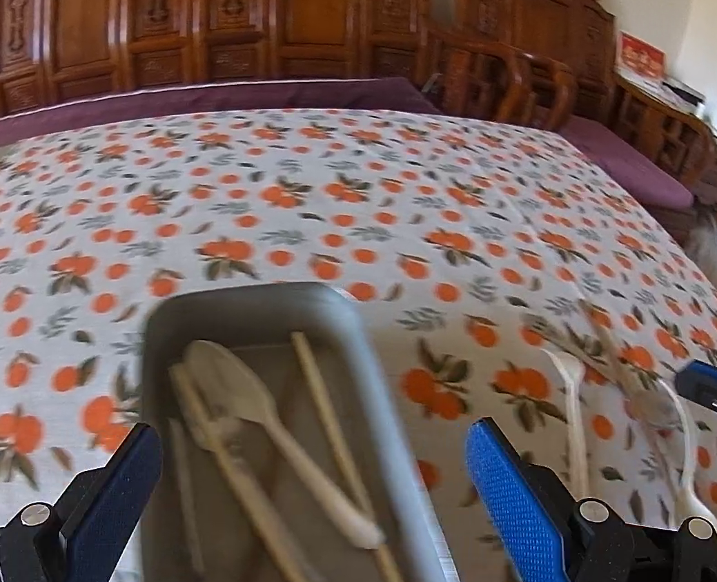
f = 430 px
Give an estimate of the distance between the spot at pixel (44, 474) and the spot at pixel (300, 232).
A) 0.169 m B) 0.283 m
B) 0.283 m
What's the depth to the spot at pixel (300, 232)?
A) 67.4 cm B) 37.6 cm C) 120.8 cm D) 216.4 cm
B) 37.6 cm
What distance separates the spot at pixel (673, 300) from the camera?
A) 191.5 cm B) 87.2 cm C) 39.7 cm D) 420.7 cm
C) 39.7 cm
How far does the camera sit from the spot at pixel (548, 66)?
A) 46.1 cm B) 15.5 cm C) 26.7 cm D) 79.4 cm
D) 79.4 cm
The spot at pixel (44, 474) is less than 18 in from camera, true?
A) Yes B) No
A) Yes
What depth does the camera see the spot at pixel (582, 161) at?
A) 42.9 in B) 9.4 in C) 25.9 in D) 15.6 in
C) 25.9 in
